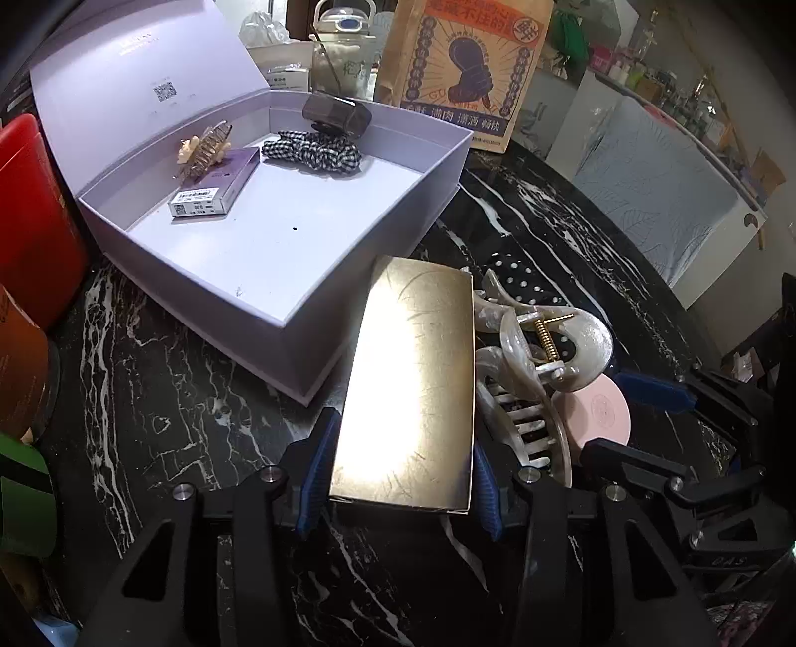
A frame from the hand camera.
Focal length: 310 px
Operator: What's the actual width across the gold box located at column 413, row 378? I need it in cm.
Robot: It's about 4.3 cm across.
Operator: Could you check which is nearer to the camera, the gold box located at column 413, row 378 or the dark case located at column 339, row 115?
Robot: I'd say the gold box.
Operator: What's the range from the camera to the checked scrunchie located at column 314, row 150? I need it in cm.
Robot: It's about 20.4 cm away.
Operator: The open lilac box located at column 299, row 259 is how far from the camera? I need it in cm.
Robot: The depth is 17.0 cm.
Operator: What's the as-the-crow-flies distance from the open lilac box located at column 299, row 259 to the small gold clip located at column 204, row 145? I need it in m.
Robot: ~0.140 m
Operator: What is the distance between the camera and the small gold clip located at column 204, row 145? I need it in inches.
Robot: The small gold clip located at column 204, row 145 sits about 6.6 in away.
